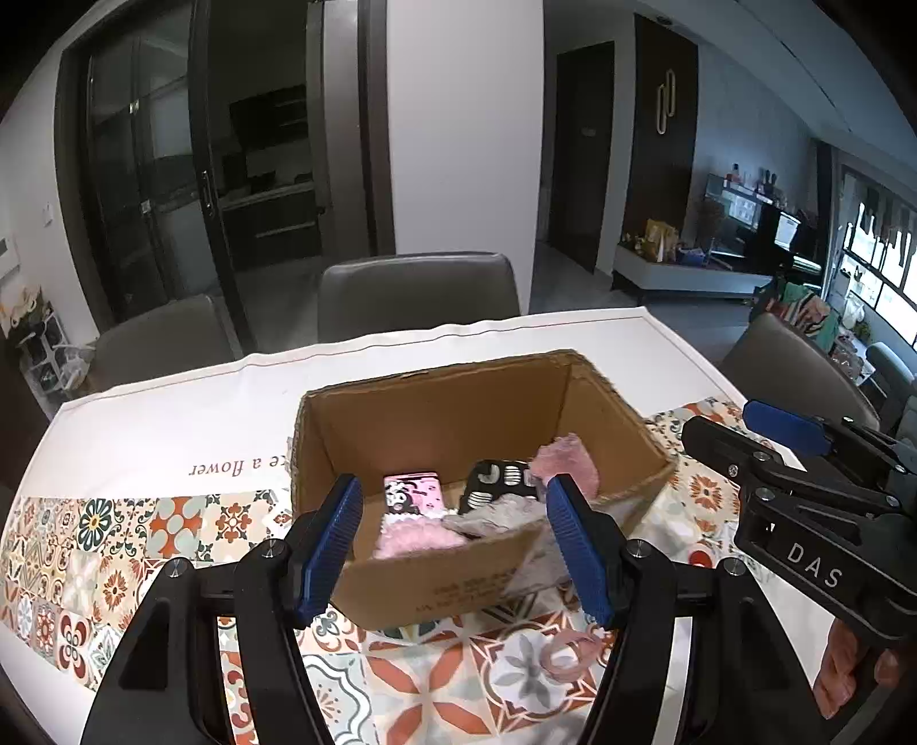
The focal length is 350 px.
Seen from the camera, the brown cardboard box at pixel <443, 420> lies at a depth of 30.0 centimetres.
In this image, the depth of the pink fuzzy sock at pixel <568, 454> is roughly 27.5 centimetres.
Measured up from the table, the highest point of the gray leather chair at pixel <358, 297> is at 9.6 centimetres.
